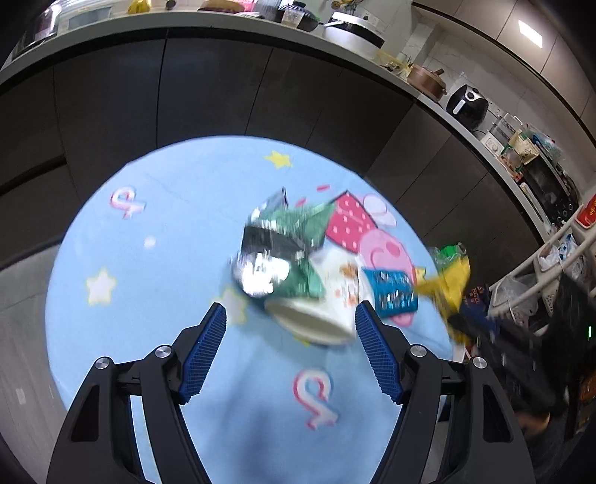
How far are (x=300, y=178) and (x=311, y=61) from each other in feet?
2.041

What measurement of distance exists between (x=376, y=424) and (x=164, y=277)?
0.868 feet

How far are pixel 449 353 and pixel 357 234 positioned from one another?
23.7 cm

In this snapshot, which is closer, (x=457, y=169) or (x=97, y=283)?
(x=97, y=283)

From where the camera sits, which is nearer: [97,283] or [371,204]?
[97,283]

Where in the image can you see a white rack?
(540, 268)

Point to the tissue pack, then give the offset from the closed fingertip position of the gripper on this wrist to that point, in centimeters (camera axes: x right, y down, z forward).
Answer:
(393, 293), offset (12.6, 1.9, 13.2)

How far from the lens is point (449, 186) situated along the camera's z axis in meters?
1.074

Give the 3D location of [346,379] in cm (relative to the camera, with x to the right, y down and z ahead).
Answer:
(5.5, 13.1, 20.0)

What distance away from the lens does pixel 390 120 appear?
1.125 metres

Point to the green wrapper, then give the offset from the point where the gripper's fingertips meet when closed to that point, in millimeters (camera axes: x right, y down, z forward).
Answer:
[298,231], offset (5, -50, 58)

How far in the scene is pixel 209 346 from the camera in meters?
0.080

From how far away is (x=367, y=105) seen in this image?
937mm

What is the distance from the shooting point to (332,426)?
0.547ft

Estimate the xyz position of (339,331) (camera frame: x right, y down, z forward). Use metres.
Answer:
(0.039, 0.068, 0.181)

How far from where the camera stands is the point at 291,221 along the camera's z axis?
0.634 feet

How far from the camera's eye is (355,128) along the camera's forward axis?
1.064 meters

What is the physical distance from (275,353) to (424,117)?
1485 mm

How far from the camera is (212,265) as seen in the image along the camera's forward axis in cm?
22.3

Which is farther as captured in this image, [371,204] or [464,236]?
[464,236]
